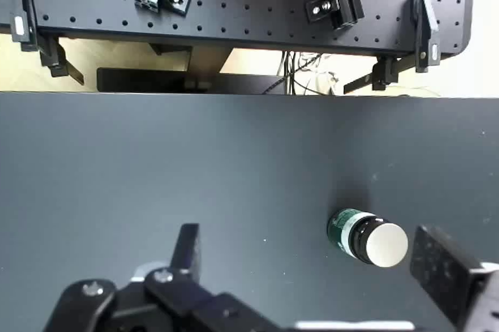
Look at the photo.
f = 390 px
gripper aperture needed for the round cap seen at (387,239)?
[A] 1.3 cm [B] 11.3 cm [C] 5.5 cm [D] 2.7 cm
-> C
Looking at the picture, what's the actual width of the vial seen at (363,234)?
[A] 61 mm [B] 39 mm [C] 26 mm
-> A
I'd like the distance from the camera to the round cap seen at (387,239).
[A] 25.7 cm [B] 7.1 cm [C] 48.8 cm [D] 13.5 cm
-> C
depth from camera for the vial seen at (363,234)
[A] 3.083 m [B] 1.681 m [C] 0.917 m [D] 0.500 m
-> D
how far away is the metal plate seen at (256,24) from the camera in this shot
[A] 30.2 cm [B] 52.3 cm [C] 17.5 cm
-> B
